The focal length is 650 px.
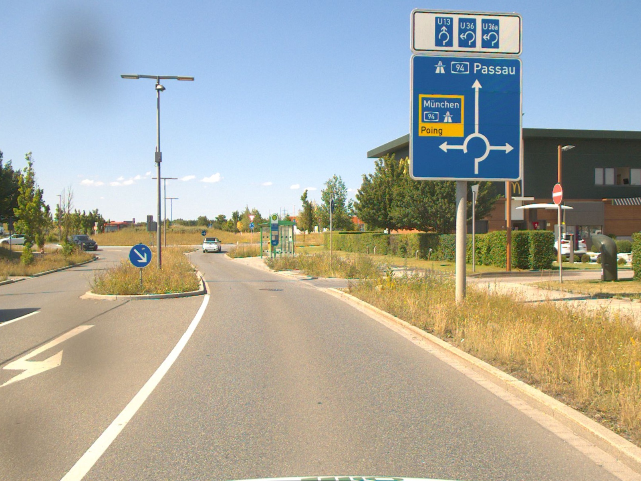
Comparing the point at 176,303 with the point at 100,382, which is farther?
the point at 176,303

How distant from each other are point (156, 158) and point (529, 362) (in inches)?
709

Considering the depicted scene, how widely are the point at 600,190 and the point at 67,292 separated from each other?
47264 mm

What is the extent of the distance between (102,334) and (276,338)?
111 inches

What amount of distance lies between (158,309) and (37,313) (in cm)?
248

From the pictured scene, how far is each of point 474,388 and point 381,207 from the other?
1470 inches

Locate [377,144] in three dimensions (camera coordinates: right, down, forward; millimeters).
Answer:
(1262, -1997, 14161)

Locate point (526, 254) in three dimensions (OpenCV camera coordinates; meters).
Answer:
(8.55, 0.54, 26.90)

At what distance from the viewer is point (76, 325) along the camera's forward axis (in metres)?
11.5

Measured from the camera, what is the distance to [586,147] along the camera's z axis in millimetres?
54396

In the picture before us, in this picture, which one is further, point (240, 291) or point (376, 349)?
point (240, 291)

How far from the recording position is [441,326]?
10079 millimetres

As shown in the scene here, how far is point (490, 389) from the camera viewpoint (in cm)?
672

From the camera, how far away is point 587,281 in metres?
19.9

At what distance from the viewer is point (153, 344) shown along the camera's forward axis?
9483 millimetres

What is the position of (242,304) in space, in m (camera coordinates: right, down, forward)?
(-1.86, 1.44, 15.33)

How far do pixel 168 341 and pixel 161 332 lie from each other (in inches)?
40.3

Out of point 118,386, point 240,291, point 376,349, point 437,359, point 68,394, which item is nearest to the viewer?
point 68,394

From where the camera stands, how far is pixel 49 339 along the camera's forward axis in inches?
391

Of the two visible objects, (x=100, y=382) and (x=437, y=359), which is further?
(x=437, y=359)

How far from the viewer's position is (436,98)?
1401cm

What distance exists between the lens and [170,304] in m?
15.2

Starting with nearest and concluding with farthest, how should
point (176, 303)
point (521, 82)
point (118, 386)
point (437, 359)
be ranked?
point (118, 386)
point (437, 359)
point (521, 82)
point (176, 303)
